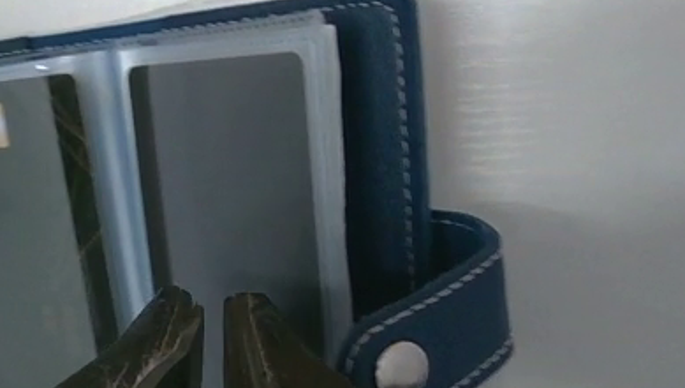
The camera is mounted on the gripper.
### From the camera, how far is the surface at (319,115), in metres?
0.148

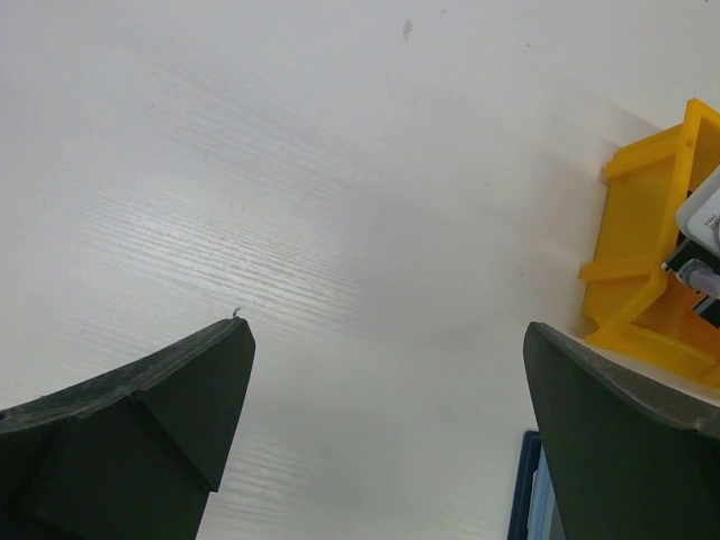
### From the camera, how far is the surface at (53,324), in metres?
0.271

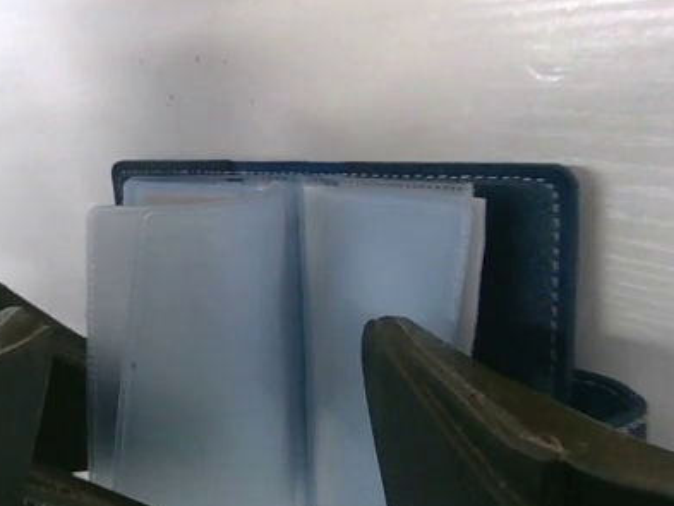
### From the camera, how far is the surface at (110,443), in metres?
0.175

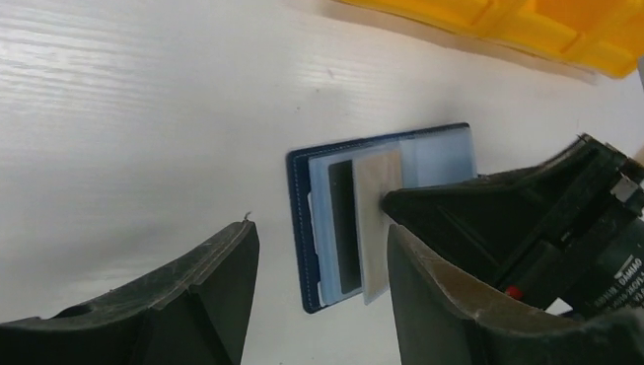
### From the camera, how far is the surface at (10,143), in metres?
0.178

